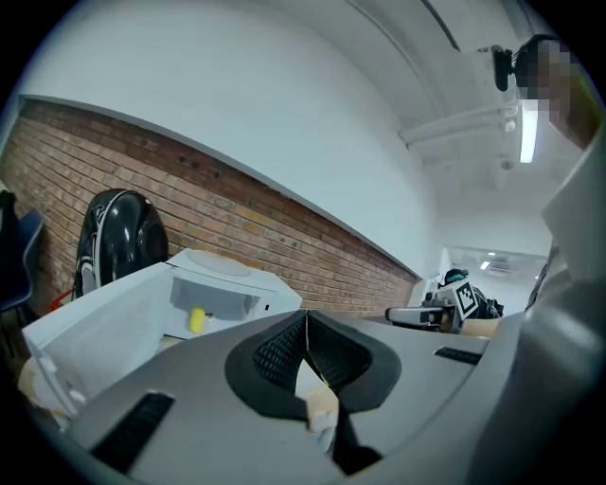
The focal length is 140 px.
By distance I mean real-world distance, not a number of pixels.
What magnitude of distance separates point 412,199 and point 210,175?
1923 mm

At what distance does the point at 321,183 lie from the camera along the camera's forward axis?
72.8 cm

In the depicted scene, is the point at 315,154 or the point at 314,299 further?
the point at 314,299

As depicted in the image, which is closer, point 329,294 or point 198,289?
point 198,289

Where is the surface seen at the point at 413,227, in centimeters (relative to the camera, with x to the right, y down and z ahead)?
(130.4, -16.5, 146.8)

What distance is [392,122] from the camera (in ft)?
3.740

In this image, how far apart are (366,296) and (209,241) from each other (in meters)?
1.380

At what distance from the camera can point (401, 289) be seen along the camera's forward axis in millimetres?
1795

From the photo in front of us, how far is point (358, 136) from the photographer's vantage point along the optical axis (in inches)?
33.94

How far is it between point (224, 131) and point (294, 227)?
0.587 meters

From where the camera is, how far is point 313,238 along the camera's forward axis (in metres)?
0.899

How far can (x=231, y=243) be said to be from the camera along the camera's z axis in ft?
2.142

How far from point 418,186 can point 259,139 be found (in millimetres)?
2019

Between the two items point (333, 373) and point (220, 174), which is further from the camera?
point (220, 174)

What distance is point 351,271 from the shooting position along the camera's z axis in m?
1.128

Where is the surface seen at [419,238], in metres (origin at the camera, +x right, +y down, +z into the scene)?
(1.584, -0.046, 1.650)

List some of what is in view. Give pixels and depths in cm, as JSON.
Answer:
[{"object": "corn", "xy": [196, 320], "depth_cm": 37.7}]

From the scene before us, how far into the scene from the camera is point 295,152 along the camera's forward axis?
633 millimetres
